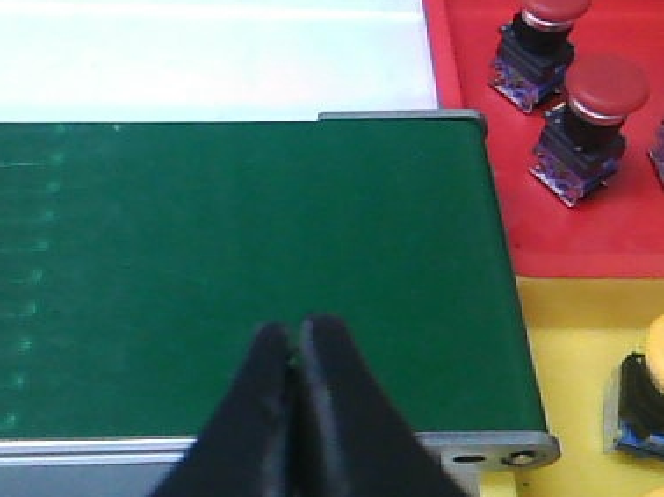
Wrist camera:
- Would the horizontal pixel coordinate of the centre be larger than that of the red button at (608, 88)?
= no
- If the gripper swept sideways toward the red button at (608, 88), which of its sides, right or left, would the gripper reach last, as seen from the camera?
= right
